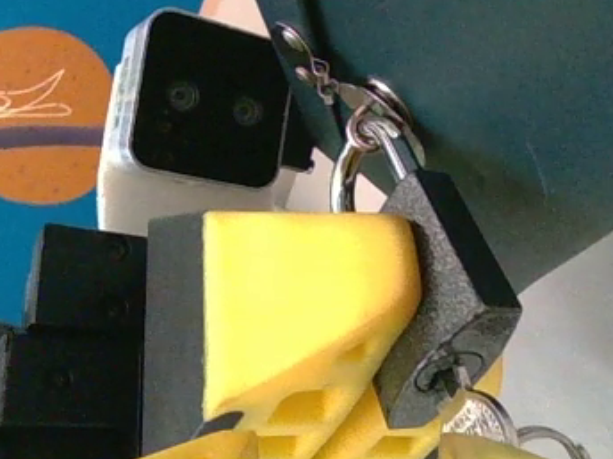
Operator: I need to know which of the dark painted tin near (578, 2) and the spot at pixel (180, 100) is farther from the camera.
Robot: The spot at pixel (180, 100).
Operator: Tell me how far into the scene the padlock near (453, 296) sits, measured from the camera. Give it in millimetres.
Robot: 98 mm.
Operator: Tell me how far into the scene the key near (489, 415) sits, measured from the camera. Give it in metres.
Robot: 0.124 m.
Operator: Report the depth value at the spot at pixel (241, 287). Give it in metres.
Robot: 0.110 m.
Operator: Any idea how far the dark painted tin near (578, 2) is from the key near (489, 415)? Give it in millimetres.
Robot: 81 mm.
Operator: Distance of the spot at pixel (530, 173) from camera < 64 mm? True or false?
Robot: False.
